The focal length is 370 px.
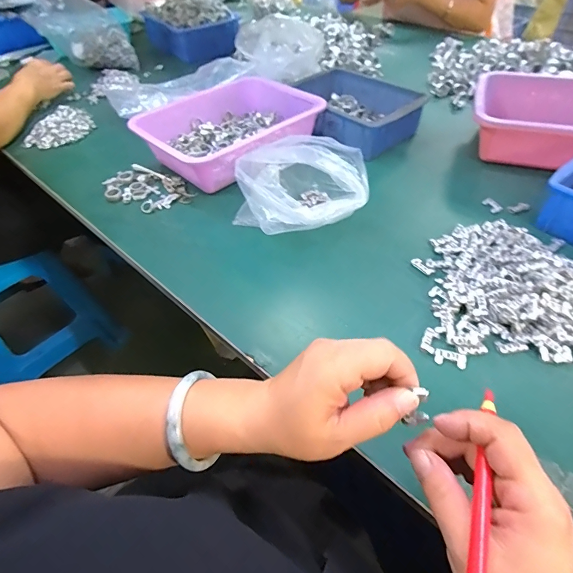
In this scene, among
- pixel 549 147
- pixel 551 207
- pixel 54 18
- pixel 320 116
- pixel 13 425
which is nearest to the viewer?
pixel 13 425

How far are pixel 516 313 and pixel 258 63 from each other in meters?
0.681

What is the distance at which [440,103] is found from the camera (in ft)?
2.652

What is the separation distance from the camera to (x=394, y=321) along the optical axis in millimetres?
444

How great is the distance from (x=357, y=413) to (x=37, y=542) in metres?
0.169

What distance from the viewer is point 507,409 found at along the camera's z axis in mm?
356

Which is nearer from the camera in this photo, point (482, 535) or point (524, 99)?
point (482, 535)

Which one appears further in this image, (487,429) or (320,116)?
(320,116)

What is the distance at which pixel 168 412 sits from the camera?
25.3 cm

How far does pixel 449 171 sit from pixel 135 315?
1.153 m

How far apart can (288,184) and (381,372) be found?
0.429 metres

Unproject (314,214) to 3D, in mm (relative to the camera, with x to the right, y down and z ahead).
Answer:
(36, -95, 489)

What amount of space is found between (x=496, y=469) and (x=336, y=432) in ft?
0.284

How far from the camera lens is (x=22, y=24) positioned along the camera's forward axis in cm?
116.6

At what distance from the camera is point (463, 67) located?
2.874ft

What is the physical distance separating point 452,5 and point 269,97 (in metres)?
0.709

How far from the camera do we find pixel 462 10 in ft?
3.540

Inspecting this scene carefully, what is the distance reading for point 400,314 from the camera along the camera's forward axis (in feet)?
1.470

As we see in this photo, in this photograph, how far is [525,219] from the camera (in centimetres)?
54.8

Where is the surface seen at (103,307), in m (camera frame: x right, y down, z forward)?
(-0.660, 0.076, 1.344)

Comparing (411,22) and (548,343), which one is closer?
(548,343)

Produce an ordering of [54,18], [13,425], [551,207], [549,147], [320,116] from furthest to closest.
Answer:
[54,18]
[320,116]
[549,147]
[551,207]
[13,425]

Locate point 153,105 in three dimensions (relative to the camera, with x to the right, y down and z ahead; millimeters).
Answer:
(-250, -340, 696)
